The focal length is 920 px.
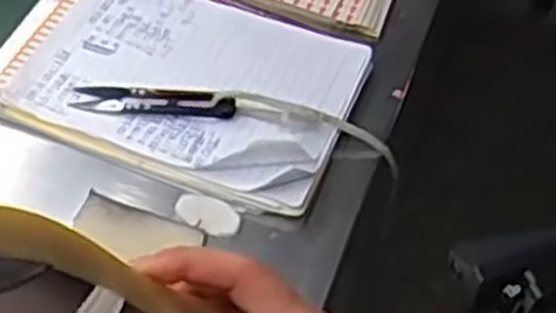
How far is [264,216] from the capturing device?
551 millimetres

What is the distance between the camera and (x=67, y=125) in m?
0.575

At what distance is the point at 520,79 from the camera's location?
1569 mm

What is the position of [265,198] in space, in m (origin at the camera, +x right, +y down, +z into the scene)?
(-0.007, 0.025, 0.551)

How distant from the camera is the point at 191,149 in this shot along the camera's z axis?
567 millimetres

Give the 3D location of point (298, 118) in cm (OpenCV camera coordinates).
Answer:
(1.3, -2.4, 57.6)

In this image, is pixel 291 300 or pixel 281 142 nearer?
pixel 291 300

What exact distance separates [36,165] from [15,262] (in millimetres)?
292

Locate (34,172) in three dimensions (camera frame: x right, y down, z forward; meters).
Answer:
(-0.150, 0.010, 0.569)

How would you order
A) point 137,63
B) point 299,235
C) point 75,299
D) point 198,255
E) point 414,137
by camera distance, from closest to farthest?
point 75,299, point 198,255, point 299,235, point 137,63, point 414,137

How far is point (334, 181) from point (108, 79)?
0.162 meters

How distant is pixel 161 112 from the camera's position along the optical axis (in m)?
0.583

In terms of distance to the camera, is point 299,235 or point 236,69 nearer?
point 299,235

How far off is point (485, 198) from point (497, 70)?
8.97 inches

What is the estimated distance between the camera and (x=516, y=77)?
5.135ft

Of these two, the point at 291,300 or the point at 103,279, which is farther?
the point at 291,300

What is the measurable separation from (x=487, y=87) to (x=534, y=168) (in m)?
0.155

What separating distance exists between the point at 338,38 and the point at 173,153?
15.4cm

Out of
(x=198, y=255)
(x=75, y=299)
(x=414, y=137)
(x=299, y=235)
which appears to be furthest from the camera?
(x=414, y=137)

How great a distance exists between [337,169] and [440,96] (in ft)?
3.063

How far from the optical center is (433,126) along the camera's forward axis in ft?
4.822

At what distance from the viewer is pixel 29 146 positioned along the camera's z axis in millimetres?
574

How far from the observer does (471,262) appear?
423mm
